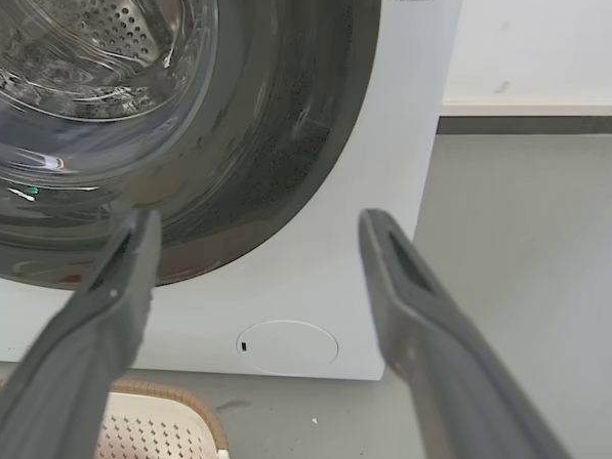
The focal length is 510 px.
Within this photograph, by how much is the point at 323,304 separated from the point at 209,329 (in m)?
0.133

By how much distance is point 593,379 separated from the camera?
0.673 metres

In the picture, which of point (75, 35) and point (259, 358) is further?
point (259, 358)

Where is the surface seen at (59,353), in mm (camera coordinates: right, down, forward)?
(-38, 19, 77)

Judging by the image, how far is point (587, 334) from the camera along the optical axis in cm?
72.4

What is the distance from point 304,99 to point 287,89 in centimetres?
1.3

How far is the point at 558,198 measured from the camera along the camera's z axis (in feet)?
3.049

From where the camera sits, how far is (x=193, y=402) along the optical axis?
46.3cm

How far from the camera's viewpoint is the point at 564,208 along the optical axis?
0.909 m

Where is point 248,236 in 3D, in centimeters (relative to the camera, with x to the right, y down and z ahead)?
(-4.6, 0.4, 39.6)

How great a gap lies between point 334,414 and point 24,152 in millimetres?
447

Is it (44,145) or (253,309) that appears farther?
(253,309)

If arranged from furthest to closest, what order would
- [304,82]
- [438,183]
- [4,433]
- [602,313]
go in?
[438,183] → [602,313] → [304,82] → [4,433]

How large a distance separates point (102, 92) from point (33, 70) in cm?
5.9

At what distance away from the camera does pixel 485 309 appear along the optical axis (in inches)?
29.50

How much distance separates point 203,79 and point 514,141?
2.841ft

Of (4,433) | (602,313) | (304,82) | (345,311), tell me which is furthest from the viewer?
(602,313)

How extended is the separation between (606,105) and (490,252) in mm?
459

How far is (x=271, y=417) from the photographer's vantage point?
0.616 m

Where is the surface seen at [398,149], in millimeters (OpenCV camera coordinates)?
(69, -63, 394)

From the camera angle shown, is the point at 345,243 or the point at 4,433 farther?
the point at 345,243

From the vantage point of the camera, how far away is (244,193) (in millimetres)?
377

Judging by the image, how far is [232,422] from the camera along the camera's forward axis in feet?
1.999
